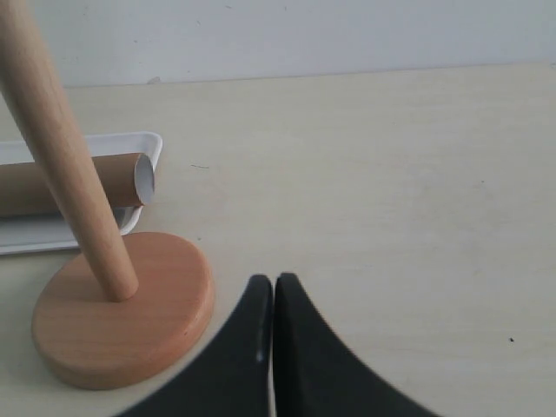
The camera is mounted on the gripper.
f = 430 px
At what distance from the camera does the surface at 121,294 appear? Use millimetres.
302
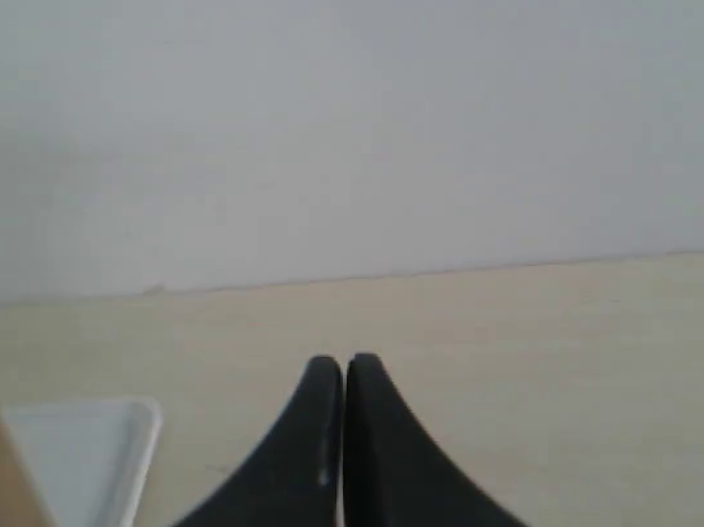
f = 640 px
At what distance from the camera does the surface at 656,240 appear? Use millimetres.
590
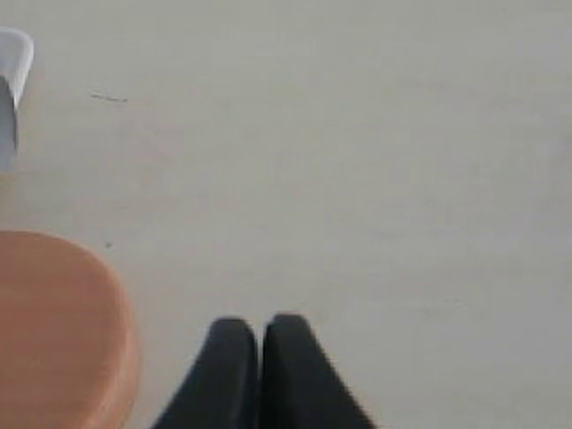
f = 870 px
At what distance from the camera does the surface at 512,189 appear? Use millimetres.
392
